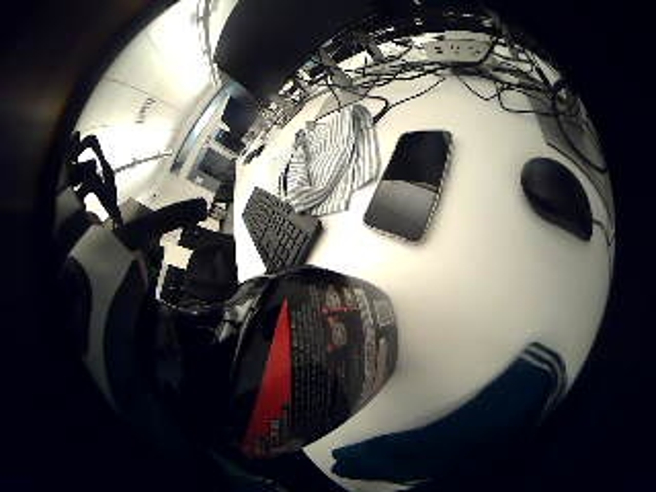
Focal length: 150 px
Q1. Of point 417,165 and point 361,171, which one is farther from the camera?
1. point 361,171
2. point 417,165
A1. 1

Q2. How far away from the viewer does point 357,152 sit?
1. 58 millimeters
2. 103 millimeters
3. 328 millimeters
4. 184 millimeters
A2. 4

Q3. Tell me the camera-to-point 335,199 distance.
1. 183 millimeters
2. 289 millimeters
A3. 1

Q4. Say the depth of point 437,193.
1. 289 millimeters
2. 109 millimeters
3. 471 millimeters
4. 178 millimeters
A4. 2

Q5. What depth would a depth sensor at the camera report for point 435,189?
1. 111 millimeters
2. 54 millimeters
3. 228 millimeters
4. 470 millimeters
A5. 1

